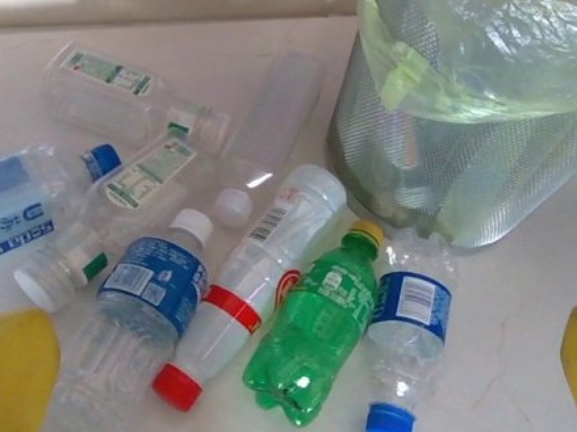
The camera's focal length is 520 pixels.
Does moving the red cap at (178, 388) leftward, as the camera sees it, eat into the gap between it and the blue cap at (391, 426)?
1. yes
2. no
2
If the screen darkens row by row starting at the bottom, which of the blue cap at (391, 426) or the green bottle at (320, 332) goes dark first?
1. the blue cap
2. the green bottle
1
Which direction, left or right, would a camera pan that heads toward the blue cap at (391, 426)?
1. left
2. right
2
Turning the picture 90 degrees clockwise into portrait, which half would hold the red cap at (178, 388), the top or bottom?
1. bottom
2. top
2
